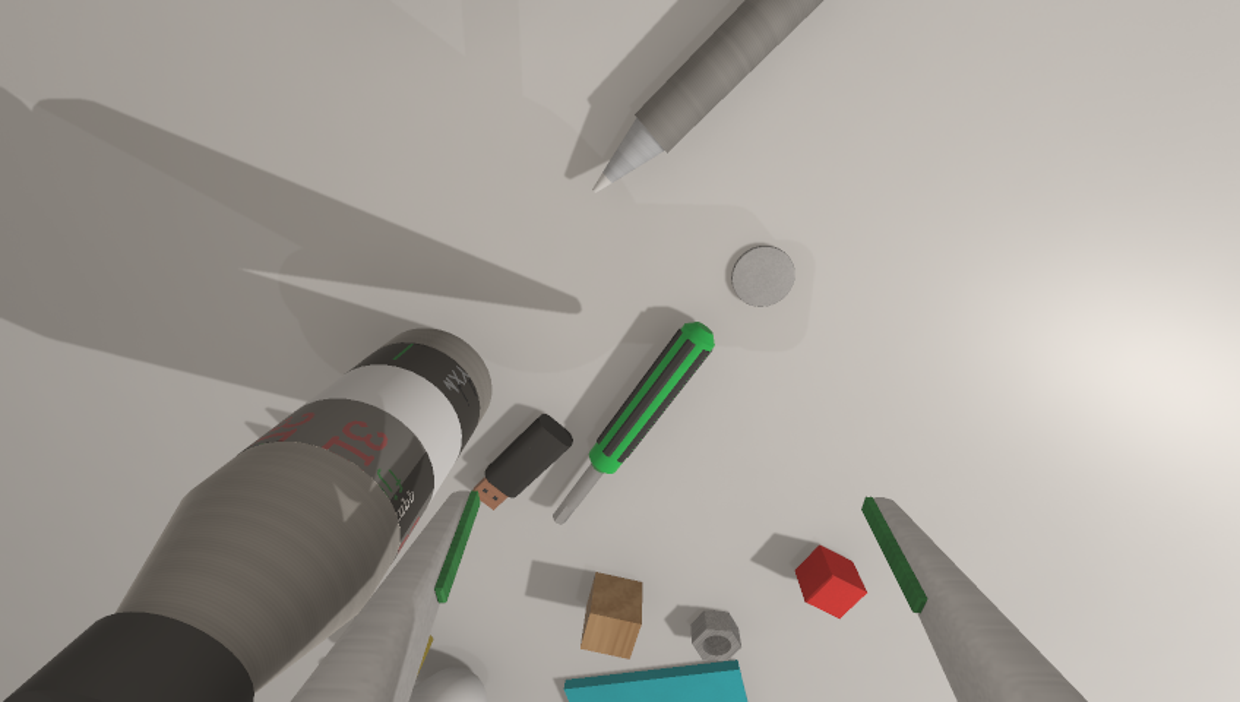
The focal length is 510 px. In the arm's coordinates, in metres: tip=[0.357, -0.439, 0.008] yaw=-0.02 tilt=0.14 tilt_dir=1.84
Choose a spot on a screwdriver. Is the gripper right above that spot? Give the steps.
Screwdriver: at (642, 410)
Spot straight below the gripper: (665, 397)
Error right in the picture ≈ -0.008 m
Error up in the picture ≈ -0.005 m
Picture right, in the arm's axes = (cos(yaw), sin(yaw)) = (cos(-0.02), sin(-0.02)) = (1.000, -0.020)
Picture up, in the arm's axes = (-sin(yaw), cos(yaw)) = (0.020, 1.000)
Move = error right × picture right + error up × picture up = -0.008 × (1.000, -0.020) + (-0.005) × (0.020, 1.000) = (-0.008, -0.005) m
Goal = tip + move = (0.357, -0.439) + (-0.008, -0.005) = (0.349, -0.444) m
Distance to move = √((-0.008)² + (-0.005)²) = 0.009 m
Lined up (within 0.02 m)? 0.009 < 0.02, so yes
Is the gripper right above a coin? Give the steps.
Coin: at (762, 275)
Spot straight below the gripper: (665, 397)
Error right in the picture ≈ 0.031 m
Error up in the picture ≈ 0.041 m
Picture right, in the arm's axes = (cos(yaw), sin(yaw)) = (cos(-0.02), sin(-0.02)) = (1.000, -0.020)
Picture up, in the arm's axes = (-sin(yaw), cos(yaw)) = (0.020, 1.000)
Move = error right × picture right + error up × picture up = 0.031 × (1.000, -0.020) + 0.041 × (0.020, 1.000) = (0.032, 0.040) m
Goal = tip + move = (0.357, -0.439) + (0.032, 0.040) = (0.389, -0.399) m
Distance to move = √(0.032² + 0.040²) = 0.051 m
Lined up (within 0.02 m)? 0.051 ≥ 0.02, so no
